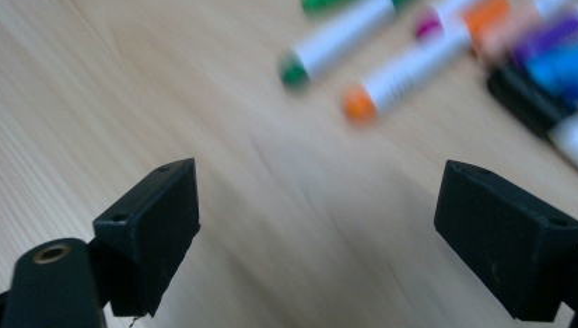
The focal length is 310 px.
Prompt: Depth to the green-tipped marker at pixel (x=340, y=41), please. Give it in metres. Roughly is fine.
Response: Close to 0.19 metres.

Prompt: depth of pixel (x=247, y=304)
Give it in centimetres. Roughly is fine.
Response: Around 13 centimetres.

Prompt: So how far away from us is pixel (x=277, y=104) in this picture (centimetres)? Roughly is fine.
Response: Maybe 17 centimetres.

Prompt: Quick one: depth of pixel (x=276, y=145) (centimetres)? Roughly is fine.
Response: Maybe 16 centimetres.

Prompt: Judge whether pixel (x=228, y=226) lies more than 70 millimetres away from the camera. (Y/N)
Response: Y

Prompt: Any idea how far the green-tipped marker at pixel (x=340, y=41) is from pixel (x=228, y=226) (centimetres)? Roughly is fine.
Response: Straight line: 13 centimetres.

